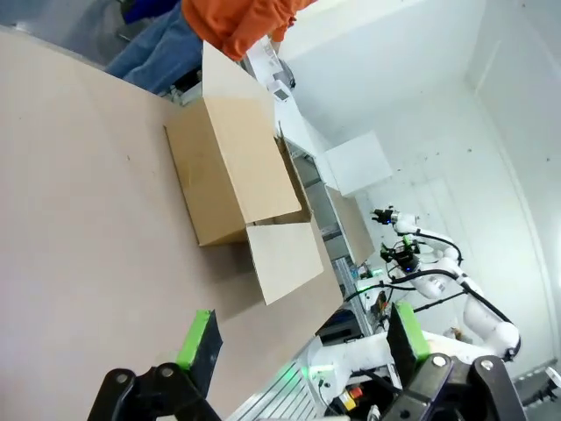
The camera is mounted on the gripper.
### Where in the image can you see any box?
(232, 167)

### Tell me how far into the scene point (172, 241) sits, measured from the camera. Use feet. Number only.
1.6

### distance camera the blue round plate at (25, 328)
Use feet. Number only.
no blue round plate visible

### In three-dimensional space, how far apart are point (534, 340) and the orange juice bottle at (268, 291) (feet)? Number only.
no orange juice bottle in view

